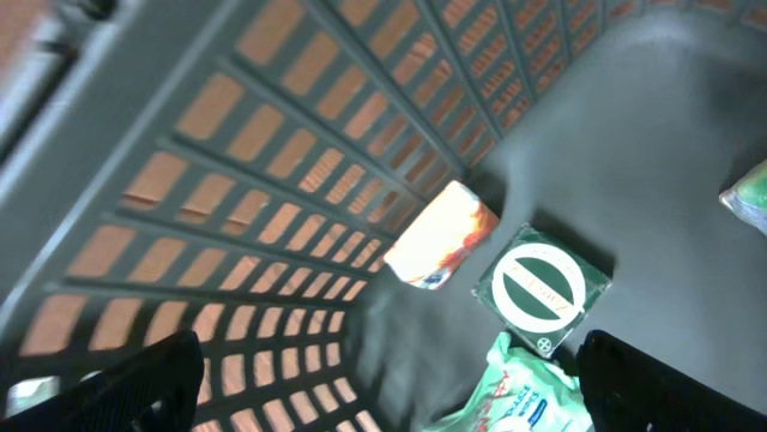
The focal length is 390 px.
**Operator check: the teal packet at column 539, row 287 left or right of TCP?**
right

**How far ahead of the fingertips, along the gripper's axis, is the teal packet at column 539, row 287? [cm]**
13.2 centimeters

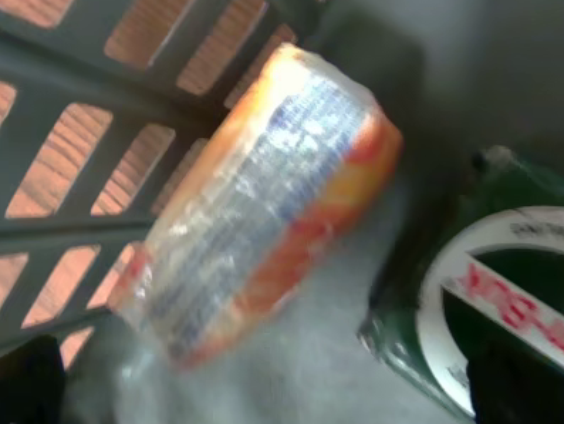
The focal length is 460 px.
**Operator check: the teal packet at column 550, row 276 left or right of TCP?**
right

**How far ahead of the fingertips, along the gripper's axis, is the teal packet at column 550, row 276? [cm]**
1.6 centimeters

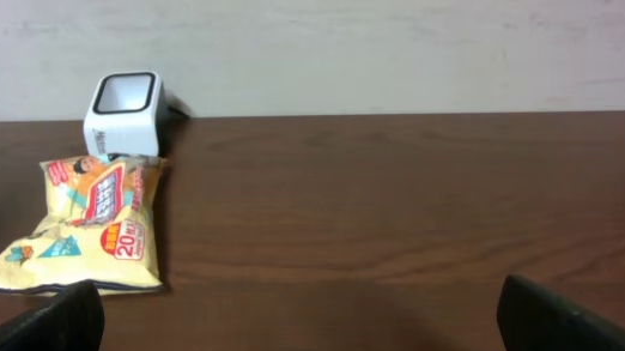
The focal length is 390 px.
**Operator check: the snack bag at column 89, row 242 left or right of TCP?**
left

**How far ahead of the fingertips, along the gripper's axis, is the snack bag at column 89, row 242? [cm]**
17.8 centimeters

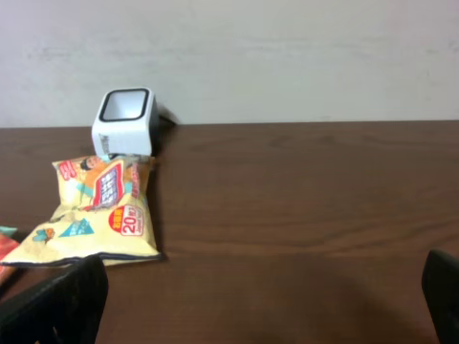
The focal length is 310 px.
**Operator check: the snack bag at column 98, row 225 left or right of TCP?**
left

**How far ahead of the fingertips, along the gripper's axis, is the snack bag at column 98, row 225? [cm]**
17.7 centimeters

